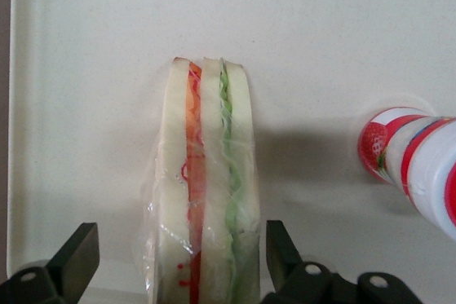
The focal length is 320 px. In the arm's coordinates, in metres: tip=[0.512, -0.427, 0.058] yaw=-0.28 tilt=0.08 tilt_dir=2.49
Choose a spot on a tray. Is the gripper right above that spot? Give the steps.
Tray: at (343, 31)
Going straight down, the gripper lands at: (179, 214)
Error right in the image: about 0.094 m
Error up in the image: about 0.096 m
Image right, in the arm's axes = (cos(yaw), sin(yaw)) = (cos(-0.28), sin(-0.28)) = (0.961, -0.276)
Image up, in the arm's axes = (-sin(yaw), cos(yaw)) = (0.276, 0.961)
Move = error right * image right + error up * image up = 0.094 * (0.961, -0.276) + 0.096 * (0.276, 0.961) = (0.117, 0.066) m
Goal = tip + move = (0.512, -0.427) + (0.117, 0.066) = (0.629, -0.361) m
Distance to move = sqrt(0.117^2 + 0.066^2) = 0.134 m
Lined up (within 0.02 m)? 0.134 >= 0.02, so no
